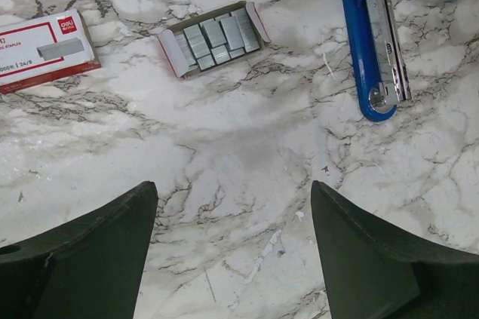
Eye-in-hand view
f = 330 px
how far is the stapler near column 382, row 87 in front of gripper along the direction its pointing roughly 14.5 cm
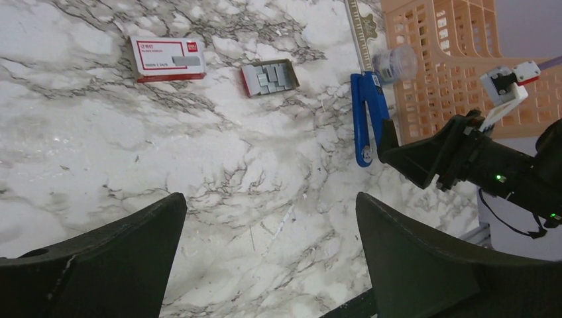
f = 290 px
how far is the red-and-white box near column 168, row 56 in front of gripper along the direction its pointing roughly 17.7 cm
